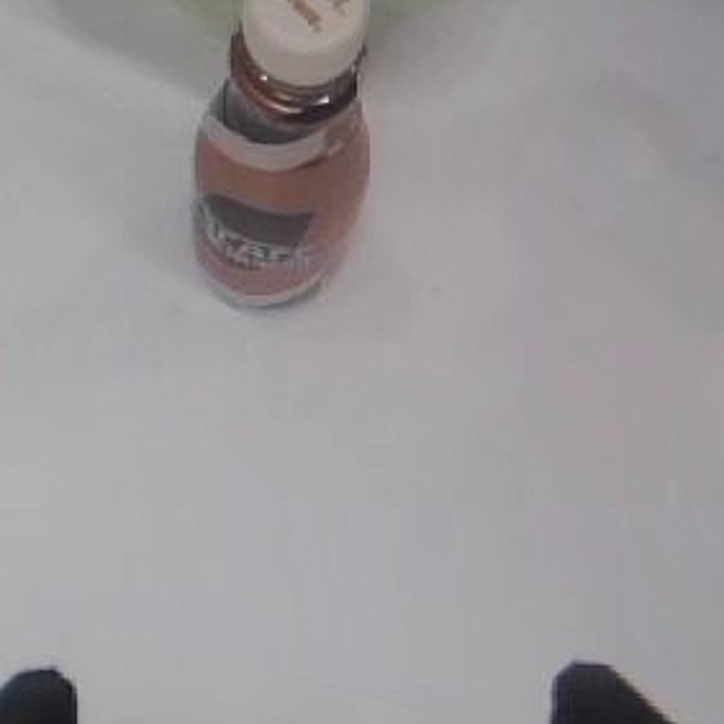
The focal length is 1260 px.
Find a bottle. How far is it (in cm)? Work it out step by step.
Position in the image: (283, 132)
Endpoints: (202, 123), (366, 130)
Span in the image = sqrt((366 - 202)**2 + (130 - 123)**2) = 164 px
True span ~ 4.9 cm
Distance from the camera = focal length * true span / span in the image = 1260 * 4.9 / 164 = 37.6 cm
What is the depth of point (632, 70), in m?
0.506
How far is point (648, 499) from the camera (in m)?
0.466
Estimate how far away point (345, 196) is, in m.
0.395
